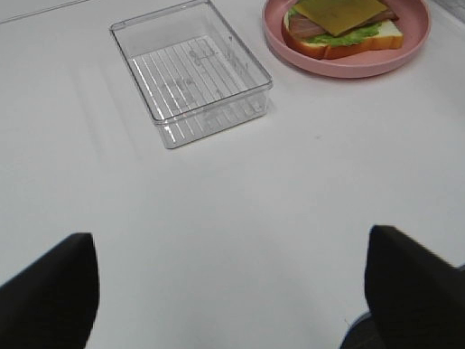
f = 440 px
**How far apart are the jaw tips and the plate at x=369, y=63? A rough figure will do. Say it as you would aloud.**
four hundred forty-six millimetres

